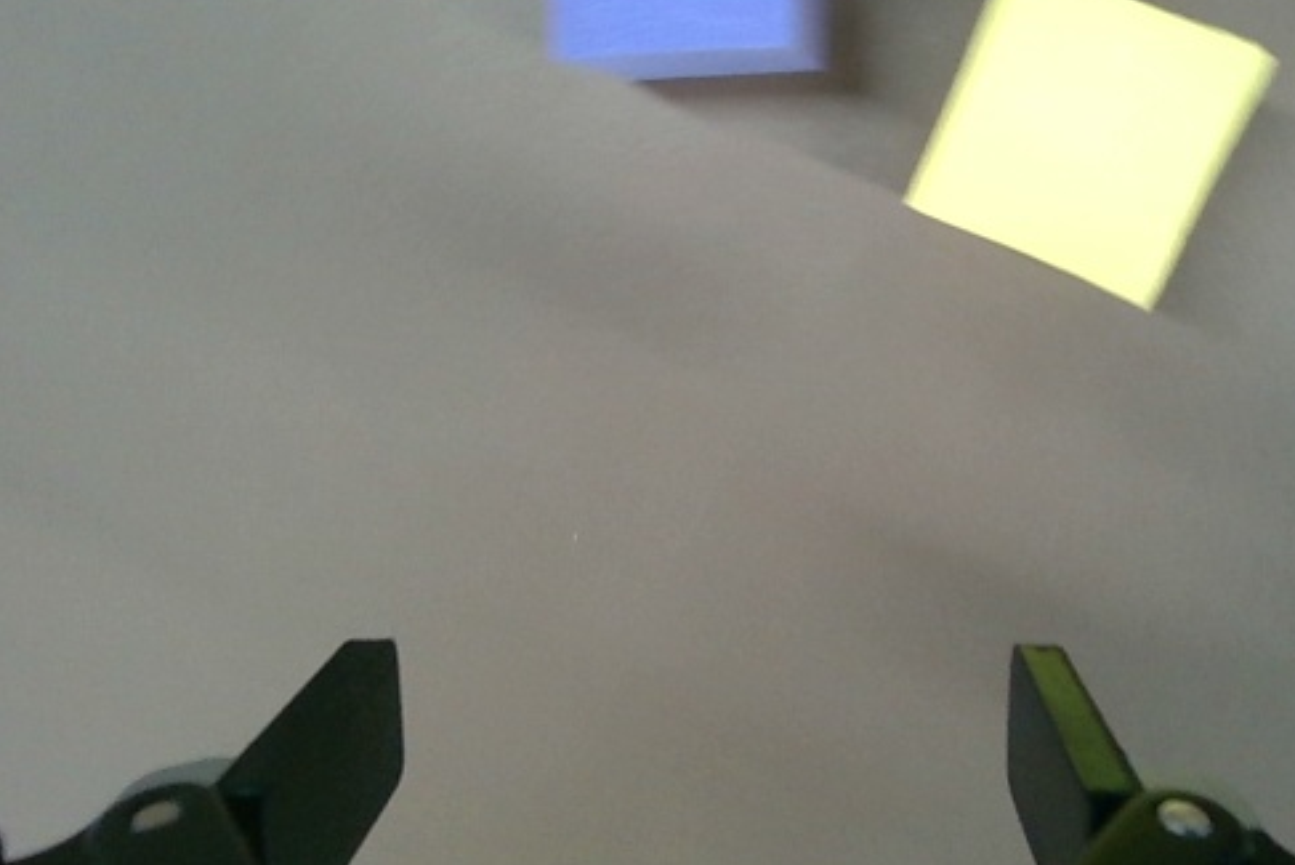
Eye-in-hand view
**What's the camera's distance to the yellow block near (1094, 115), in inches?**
9 in

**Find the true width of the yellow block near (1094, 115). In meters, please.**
0.06 m

